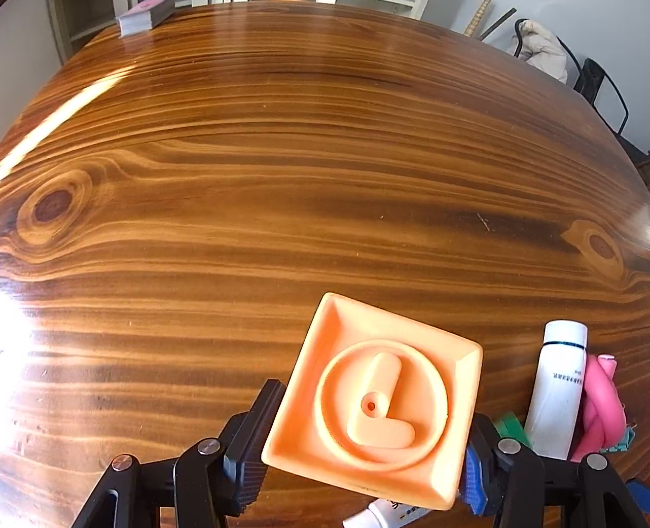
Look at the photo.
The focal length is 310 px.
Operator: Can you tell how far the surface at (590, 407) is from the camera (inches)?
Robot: 4.8
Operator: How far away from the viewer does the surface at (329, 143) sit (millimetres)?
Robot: 200
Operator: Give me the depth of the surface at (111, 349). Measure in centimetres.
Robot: 12.3
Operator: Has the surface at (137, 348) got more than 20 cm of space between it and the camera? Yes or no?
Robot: no
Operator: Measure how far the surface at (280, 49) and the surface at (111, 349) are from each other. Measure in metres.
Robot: 0.302
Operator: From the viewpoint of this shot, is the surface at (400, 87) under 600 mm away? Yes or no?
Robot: yes
